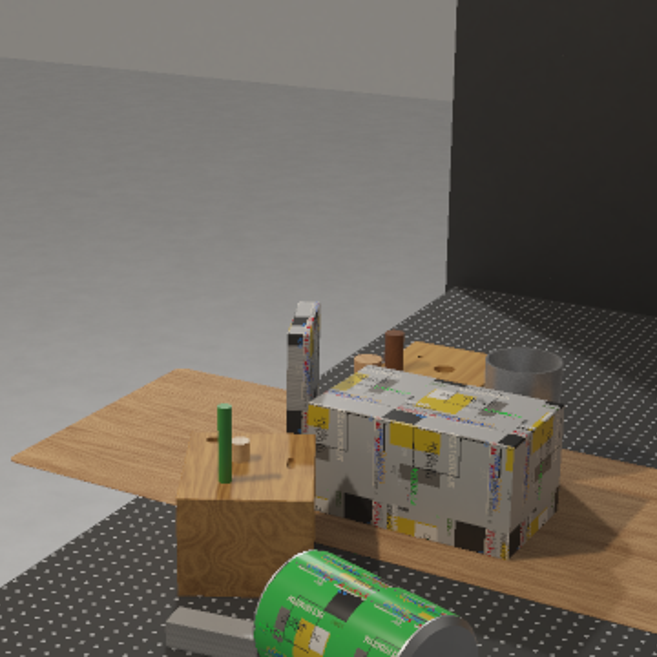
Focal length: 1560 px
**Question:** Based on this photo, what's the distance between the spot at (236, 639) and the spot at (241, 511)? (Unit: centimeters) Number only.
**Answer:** 9.0

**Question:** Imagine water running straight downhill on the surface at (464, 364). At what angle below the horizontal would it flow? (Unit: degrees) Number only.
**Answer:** 0

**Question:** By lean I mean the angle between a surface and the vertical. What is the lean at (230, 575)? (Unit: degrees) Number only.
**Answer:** 0

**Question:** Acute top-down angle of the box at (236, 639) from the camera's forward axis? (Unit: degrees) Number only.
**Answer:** 70

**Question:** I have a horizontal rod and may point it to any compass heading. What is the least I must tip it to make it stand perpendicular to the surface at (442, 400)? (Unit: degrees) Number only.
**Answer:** 90

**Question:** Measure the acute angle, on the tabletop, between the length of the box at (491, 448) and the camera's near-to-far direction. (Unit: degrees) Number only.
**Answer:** 61

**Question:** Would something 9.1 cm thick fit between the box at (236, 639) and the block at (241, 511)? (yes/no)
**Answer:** No

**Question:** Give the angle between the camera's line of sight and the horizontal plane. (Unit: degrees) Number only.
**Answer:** 19

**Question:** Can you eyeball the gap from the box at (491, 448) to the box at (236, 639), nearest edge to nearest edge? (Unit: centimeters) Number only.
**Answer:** 18.1

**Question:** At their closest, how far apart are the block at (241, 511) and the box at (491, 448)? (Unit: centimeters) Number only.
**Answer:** 1.7

